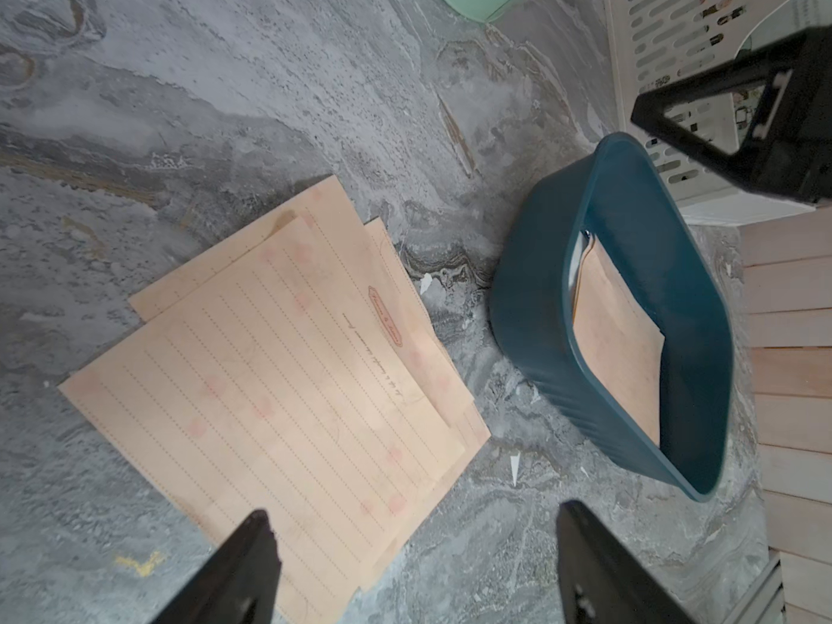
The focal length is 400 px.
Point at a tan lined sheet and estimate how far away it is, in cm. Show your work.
Position in the image: (258, 399)
Endpoints: (182, 301), (373, 560)
Size in the image = √((373 − 182)² + (560 − 301)²) = 322 px
True size ≈ 14.1 cm
Distance from the camera = focal length × true size ÷ size in the image = 400 × 14.1 ÷ 322 = 17.5 cm
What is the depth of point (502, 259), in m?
0.259
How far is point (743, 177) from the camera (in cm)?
18.3
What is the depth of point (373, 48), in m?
0.223
